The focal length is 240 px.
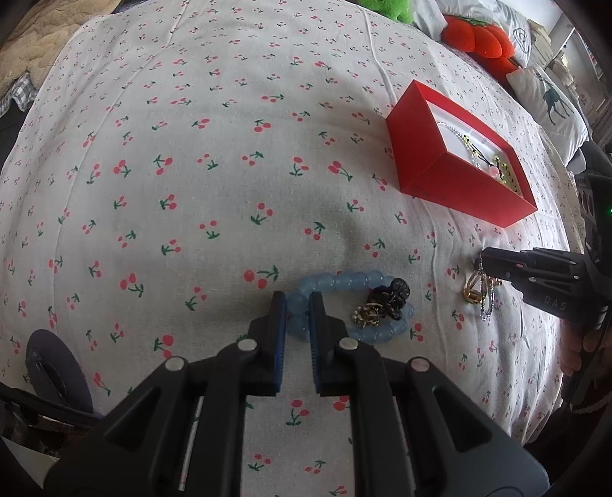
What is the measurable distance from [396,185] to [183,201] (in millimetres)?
156

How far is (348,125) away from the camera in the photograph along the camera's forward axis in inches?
7.00

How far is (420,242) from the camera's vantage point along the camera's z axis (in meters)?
0.156

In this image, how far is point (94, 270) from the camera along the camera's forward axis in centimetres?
10.8

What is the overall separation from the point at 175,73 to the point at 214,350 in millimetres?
248

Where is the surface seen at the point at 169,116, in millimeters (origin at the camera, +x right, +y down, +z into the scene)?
(-101, -99, 149)

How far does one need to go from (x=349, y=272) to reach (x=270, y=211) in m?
0.059

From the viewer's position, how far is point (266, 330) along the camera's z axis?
0.084 m

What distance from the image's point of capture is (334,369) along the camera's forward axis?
0.067 meters

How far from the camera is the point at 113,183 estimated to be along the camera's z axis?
0.412 feet

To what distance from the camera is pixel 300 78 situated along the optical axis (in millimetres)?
193

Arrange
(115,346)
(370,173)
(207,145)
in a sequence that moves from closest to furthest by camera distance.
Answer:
(115,346) → (207,145) → (370,173)

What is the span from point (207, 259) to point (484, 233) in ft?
0.822

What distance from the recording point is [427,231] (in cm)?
16.2

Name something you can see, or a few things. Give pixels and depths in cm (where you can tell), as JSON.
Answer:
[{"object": "deer-print pillow", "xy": [551, 103]}, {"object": "black hair clip", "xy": [394, 296], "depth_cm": 13.0}, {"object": "gold charm", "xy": [367, 315], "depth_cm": 12.4}, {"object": "blue bead bracelet", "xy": [344, 281]}]

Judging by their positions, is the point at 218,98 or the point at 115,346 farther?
the point at 218,98

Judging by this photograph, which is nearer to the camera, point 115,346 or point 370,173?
point 115,346

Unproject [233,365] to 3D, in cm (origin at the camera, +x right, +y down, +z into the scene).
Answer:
(-1.9, 3.8, 6.3)
